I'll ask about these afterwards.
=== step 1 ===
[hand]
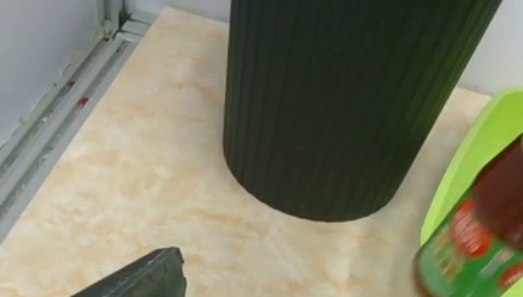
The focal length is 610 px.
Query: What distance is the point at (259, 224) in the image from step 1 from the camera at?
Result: 54.2 cm
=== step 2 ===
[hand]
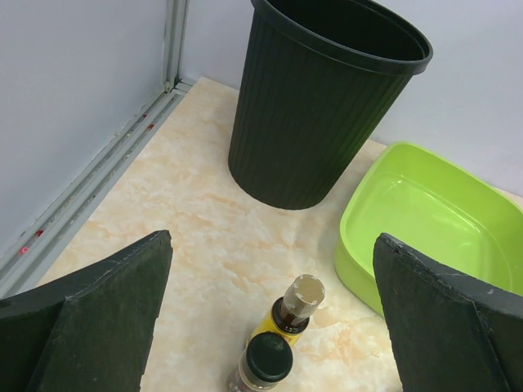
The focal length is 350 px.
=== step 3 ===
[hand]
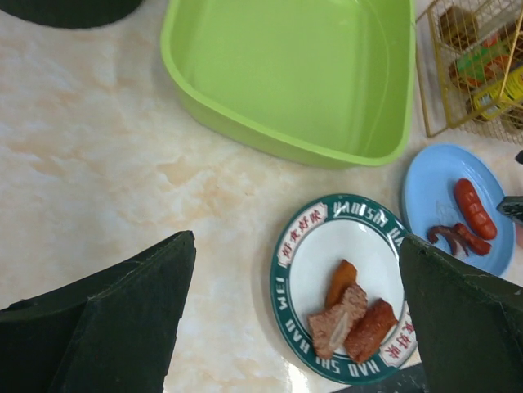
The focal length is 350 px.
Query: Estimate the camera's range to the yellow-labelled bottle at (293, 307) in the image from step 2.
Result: 29.2 cm
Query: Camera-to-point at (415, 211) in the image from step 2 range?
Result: 64.3 cm
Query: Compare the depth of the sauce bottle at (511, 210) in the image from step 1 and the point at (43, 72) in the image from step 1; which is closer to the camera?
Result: the sauce bottle at (511, 210) in the image from step 1
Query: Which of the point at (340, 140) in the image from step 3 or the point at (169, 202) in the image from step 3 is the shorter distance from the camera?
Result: the point at (169, 202) in the image from step 3
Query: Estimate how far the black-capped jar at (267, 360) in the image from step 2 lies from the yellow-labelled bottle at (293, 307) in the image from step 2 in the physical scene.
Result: 4.7 cm
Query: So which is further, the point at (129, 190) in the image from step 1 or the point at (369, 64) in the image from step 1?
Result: the point at (129, 190) in the image from step 1
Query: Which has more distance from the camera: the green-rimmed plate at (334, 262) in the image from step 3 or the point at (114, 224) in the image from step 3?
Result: the green-rimmed plate at (334, 262) in the image from step 3
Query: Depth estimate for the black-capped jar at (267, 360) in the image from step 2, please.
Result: 28.9 cm
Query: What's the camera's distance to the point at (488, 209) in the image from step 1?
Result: 27.6 cm
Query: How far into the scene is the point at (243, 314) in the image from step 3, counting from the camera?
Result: 35.0 cm
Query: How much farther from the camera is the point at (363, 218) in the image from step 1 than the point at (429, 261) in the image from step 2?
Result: 46.1 cm
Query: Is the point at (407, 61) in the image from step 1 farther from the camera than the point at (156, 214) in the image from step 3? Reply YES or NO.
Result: YES
